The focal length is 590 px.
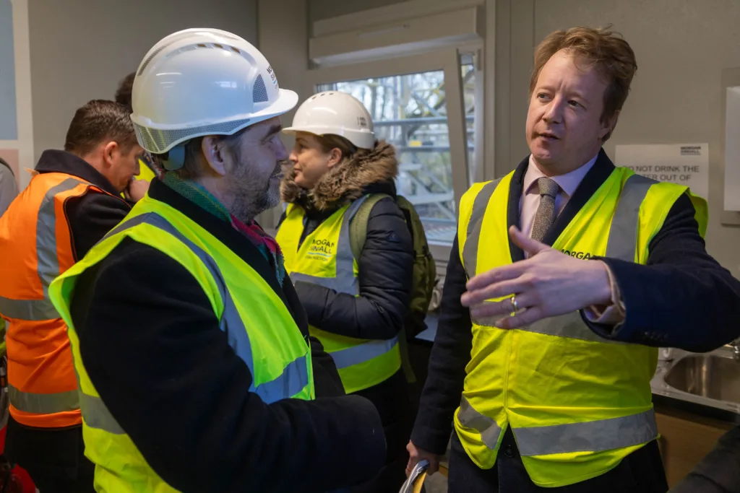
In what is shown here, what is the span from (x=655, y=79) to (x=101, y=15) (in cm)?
251

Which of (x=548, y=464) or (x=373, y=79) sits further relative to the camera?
(x=373, y=79)

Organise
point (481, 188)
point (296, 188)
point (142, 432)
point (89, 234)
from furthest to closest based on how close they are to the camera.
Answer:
point (296, 188)
point (89, 234)
point (481, 188)
point (142, 432)

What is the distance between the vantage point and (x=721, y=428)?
5.72 ft

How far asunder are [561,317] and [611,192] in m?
0.30

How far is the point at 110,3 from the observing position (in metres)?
2.88

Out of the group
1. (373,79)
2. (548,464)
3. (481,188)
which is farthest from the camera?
(373,79)

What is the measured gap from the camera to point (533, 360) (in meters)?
1.23

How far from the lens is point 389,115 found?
132 inches

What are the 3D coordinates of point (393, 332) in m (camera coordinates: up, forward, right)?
(-0.28, 1.95, 0.08)

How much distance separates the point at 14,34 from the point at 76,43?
10.4 inches

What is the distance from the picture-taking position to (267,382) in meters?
0.93

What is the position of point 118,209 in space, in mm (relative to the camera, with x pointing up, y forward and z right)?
(109, 1753, -747)

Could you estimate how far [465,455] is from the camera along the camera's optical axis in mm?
1381

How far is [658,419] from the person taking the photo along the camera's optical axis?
1865 millimetres

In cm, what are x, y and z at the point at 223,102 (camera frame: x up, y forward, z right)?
(25, 103, -26)

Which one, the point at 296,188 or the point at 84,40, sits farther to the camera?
the point at 84,40

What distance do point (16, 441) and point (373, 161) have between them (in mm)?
1452

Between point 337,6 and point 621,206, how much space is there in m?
2.63

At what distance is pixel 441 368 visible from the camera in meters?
1.51

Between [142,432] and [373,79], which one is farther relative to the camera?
[373,79]

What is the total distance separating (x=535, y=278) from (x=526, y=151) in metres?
2.06

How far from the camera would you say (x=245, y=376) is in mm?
847
